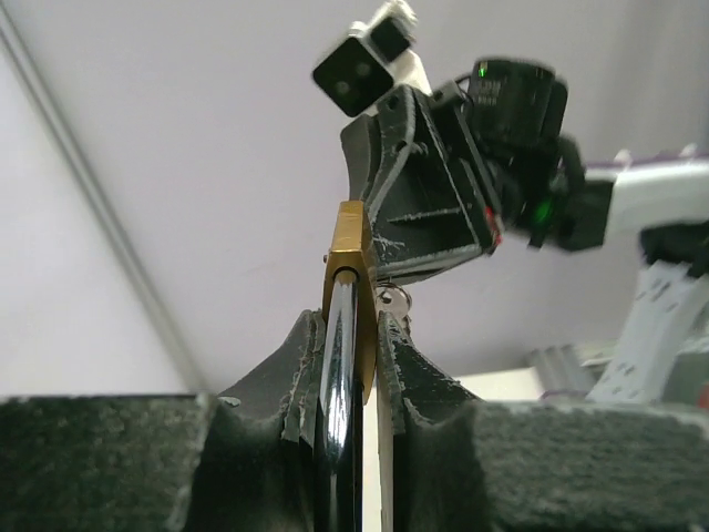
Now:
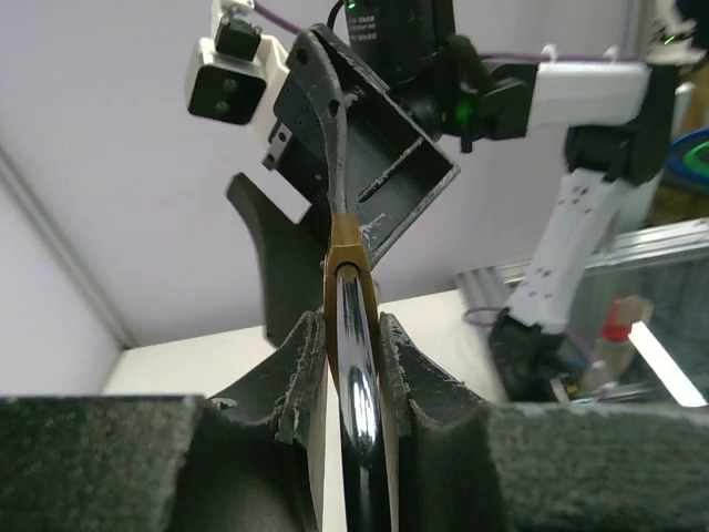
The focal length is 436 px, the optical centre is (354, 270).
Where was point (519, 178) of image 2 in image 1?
[595, 259]
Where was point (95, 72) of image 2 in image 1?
[202, 160]
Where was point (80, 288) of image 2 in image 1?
[167, 346]
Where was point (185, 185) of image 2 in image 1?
[269, 258]
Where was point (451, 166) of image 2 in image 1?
moved
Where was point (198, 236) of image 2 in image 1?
[277, 304]
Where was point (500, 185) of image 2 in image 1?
[575, 265]
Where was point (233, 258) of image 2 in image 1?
hidden
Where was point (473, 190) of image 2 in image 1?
[547, 269]
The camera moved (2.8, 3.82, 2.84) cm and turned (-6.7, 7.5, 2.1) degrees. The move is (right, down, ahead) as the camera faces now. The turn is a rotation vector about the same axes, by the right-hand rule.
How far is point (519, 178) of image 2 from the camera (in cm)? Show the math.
In image 1: (595, 259)
Lens distortion: small
Without the rotation = (595, 259) rotated by (6.7, -7.5, -2.1) degrees = (526, 202)
Shift in y = 202 - 178 = 24 px
Pixels from centre = 202 - 270 = -68 px
Depth = (focal length · move down - pixels from centre · move ahead) / shift = (436 · 3.82 - (-68) · 2.84) / 24 = (1665.52 - (-193.12)) / 24 = 1858.64 / 24 = 77.4 cm
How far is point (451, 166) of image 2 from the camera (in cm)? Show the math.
In image 1: it moved, so can't triangulate
Depth by eye ≈ 20.7 cm
